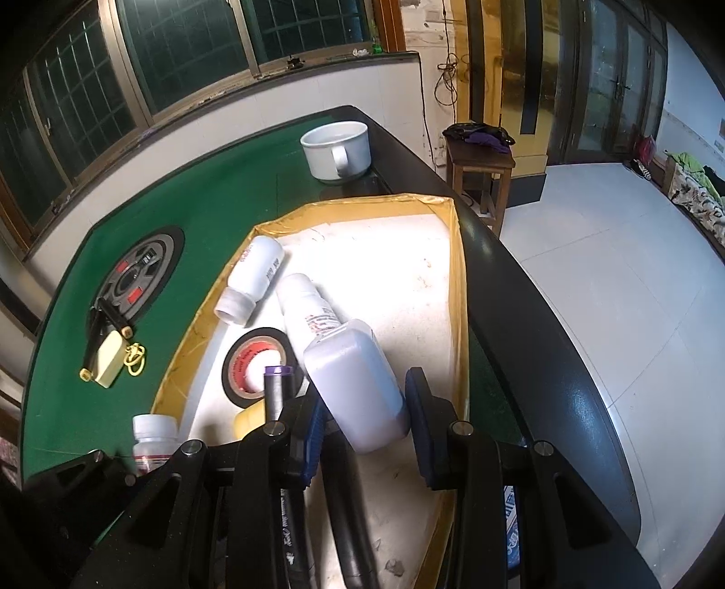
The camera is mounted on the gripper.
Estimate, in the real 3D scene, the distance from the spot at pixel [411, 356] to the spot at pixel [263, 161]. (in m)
They're about 0.456 meters apart.
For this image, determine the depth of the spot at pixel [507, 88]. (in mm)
859 millimeters.
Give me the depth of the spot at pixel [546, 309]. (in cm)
Maybe 19.0 centimeters.
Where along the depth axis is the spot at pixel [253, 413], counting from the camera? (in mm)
Looks like 139 millimeters.
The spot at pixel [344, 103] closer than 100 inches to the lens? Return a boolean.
true
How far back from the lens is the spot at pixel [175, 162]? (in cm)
Estimated at 99.3 centimeters.
